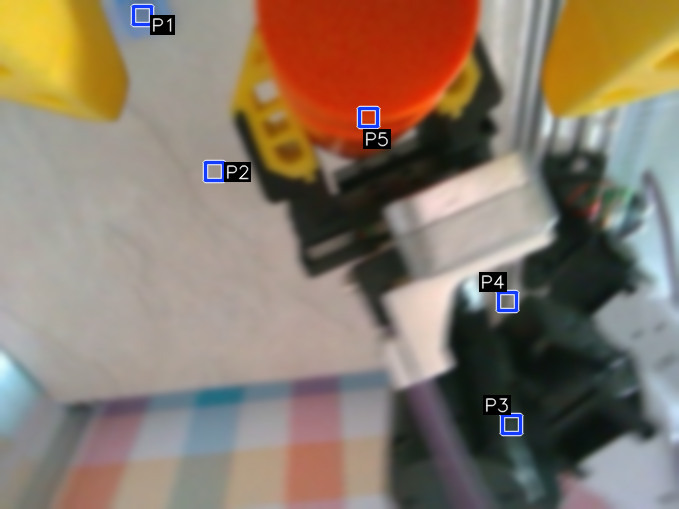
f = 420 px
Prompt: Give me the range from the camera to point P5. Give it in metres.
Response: 0.095 meters, roughly.

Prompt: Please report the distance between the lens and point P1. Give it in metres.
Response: It's roughly 0.355 meters from the lens.

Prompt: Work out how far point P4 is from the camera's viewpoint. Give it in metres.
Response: About 0.595 meters.

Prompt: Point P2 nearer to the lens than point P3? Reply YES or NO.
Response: NO

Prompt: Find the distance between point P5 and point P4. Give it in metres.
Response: Estimated: 0.558 meters.

